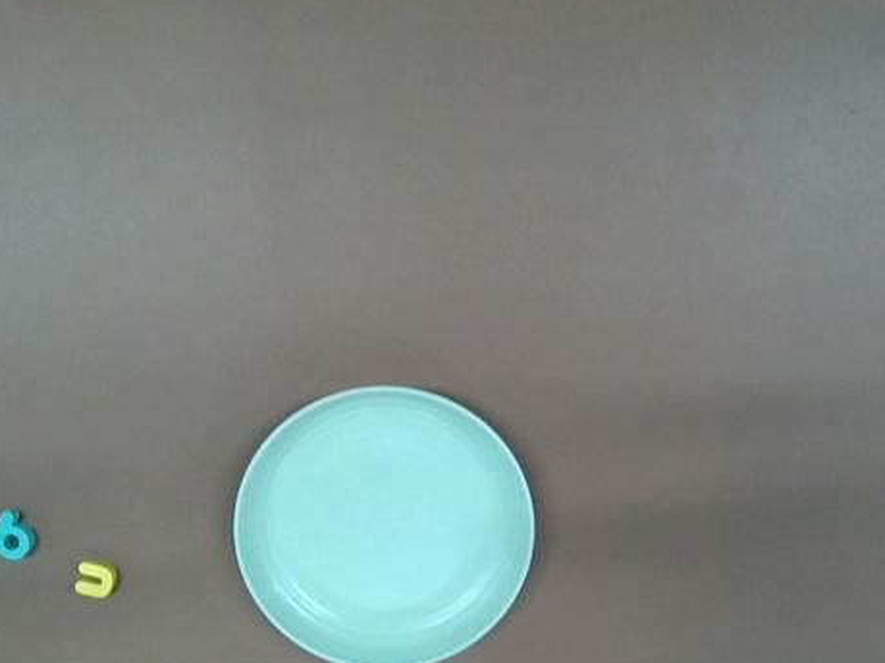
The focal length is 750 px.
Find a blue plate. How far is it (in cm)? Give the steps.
Pixel: (382, 507)
Edge pixels: (234, 528), (533, 528)
Size in pixels = 533 - 234 = 299 px
Actual size ≈ 19.8 cm
Depth = focal length * actual size / size in pixels = 750 * 19.8 / 299 = 49.7 cm
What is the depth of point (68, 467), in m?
0.504
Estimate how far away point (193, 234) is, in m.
0.474
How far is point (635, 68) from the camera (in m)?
0.463
